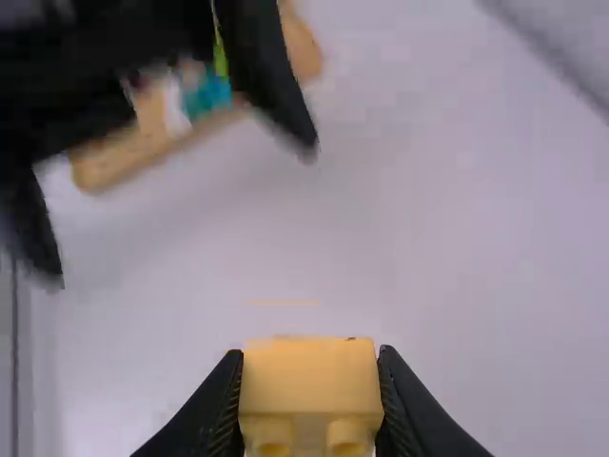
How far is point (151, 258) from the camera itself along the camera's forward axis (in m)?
0.44

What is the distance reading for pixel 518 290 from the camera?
0.32m

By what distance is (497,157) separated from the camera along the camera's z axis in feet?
1.20

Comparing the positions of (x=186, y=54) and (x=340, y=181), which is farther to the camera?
(x=340, y=181)

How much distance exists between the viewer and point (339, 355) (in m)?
0.08

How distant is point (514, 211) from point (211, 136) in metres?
0.36

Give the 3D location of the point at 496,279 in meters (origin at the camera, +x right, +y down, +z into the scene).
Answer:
(0.167, 0.041, 0.326)

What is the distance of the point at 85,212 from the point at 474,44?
1.732 feet

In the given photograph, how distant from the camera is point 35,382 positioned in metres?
0.42

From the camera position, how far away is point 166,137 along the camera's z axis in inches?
19.39

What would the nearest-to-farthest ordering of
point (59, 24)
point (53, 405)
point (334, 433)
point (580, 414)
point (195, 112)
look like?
point (334, 433) < point (59, 24) < point (580, 414) < point (53, 405) < point (195, 112)

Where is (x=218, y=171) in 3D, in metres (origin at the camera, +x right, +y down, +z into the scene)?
(-0.107, -0.075, 0.457)

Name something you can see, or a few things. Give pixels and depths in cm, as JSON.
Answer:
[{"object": "yellow Lego block", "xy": [309, 385], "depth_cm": 8.0}]

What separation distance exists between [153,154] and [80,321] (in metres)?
0.22

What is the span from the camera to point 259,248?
402mm

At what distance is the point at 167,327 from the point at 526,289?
0.35 metres

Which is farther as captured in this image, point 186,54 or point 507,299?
point 507,299

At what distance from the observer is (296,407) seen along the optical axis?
0.08m
